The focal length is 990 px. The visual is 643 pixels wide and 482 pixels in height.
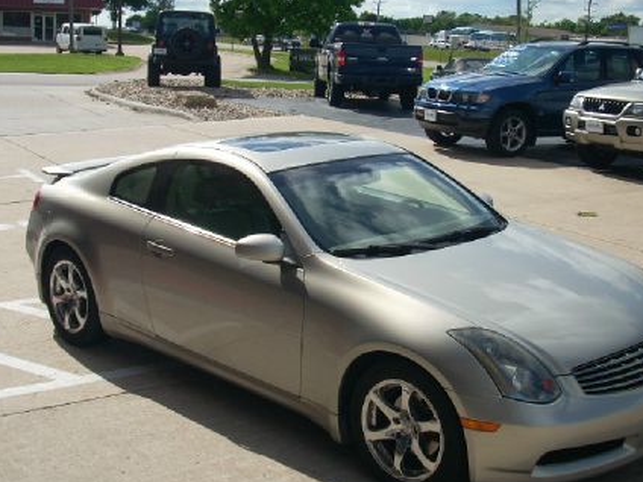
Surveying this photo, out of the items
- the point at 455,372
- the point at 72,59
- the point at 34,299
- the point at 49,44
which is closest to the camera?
the point at 455,372

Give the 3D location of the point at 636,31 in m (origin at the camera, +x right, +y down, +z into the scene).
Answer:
(21.90, -14.62, 67.48)

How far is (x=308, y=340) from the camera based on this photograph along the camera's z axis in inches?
178

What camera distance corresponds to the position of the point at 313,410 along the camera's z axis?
4.57 metres

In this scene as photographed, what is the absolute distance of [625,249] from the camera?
895cm

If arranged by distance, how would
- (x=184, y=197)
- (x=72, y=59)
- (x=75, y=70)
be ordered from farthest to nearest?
(x=72, y=59) → (x=75, y=70) → (x=184, y=197)

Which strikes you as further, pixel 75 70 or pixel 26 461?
pixel 75 70

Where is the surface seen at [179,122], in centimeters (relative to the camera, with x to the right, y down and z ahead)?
(-272, -228, 1896)

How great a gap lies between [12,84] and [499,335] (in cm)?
2785

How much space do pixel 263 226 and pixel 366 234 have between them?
0.52m

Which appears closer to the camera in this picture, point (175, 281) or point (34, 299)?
point (175, 281)

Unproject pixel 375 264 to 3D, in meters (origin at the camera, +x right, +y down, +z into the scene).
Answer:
(0.25, 0.11, 4.58)

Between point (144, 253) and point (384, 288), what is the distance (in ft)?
5.58

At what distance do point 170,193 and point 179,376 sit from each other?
108 centimetres

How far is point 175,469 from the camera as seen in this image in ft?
15.0

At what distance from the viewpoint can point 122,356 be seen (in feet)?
20.1

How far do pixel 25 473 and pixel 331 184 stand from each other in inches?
80.1

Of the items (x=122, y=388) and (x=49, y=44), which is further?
(x=49, y=44)

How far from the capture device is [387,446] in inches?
169

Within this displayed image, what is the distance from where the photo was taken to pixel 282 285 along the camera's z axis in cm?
467

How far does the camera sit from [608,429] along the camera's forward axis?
13.0 feet

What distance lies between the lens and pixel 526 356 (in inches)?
156

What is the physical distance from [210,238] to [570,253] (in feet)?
6.14
